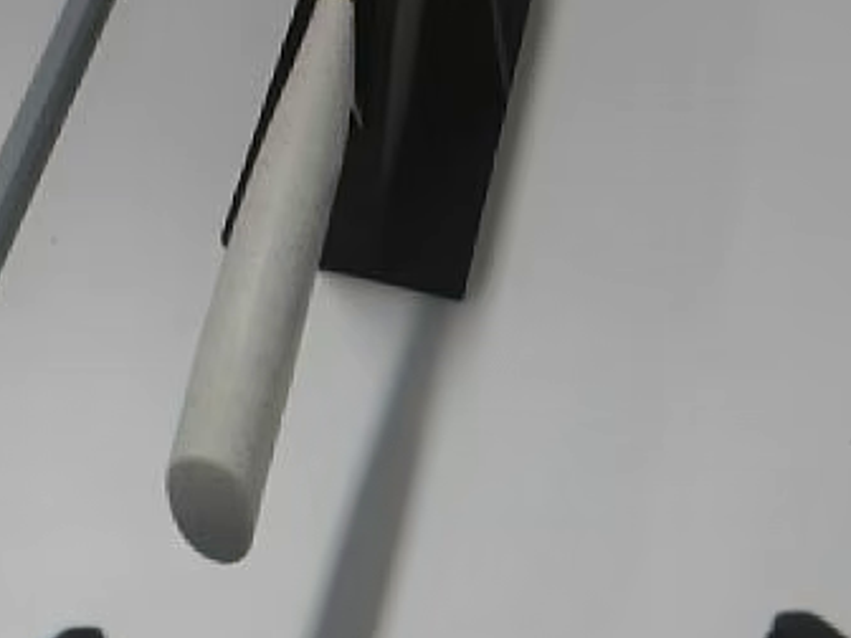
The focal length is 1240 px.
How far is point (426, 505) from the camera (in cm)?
36.1
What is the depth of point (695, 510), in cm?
37.0
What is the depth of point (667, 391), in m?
0.38
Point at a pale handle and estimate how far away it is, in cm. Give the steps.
Location: (246, 350)
Opposite edges: (223, 262), (312, 283)
Span in pixels = √((312 − 223)² + (283 − 262)²) = 91 px
Physical span ≈ 1.8 cm
Distance = focal length × physical span ÷ span in pixels = 1240 × 1.8 ÷ 91 = 24.5 cm
